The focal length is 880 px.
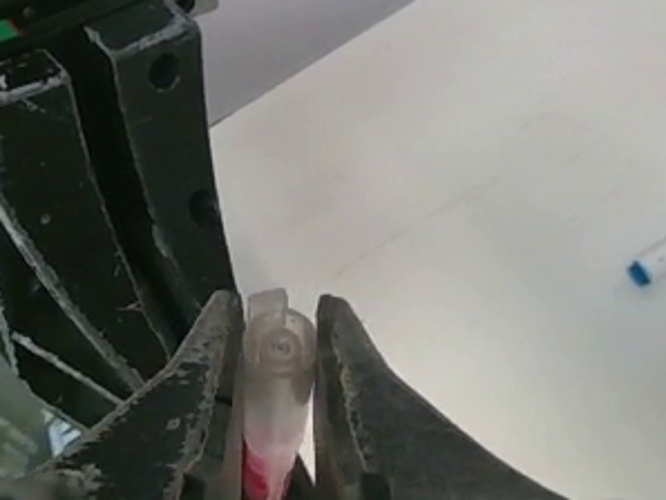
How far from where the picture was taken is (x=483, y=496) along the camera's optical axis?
73 millimetres

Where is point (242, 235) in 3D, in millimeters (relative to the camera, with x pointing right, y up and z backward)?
(-67, 11, -645)

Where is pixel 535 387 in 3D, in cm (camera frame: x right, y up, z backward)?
(10.9, -7.4, -48.3)

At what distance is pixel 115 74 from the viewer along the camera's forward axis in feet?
0.54

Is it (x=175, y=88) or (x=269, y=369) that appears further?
(x=175, y=88)

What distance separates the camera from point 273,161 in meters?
0.68

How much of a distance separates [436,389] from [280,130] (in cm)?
28.2

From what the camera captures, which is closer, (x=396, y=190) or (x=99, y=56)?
(x=99, y=56)

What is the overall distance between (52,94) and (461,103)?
0.51 meters

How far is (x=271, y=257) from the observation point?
0.62 m

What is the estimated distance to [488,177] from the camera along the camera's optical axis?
588 millimetres

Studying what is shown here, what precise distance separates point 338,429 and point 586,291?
0.44 metres

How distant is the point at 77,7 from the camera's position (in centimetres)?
17.0

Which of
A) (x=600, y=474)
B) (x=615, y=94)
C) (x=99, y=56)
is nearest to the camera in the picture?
(x=99, y=56)

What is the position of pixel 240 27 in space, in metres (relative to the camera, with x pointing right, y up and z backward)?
(-0.083, 0.198, -0.766)

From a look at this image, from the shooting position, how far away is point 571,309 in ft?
1.66

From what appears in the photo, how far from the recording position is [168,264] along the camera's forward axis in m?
0.19

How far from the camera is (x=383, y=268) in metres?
0.57

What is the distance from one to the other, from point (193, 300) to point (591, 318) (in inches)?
13.94

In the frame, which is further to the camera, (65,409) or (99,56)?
(65,409)

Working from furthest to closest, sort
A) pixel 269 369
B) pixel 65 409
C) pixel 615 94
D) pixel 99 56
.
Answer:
1. pixel 615 94
2. pixel 65 409
3. pixel 99 56
4. pixel 269 369

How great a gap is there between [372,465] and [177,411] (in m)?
0.03

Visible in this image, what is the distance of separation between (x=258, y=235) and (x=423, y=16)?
0.784 ft
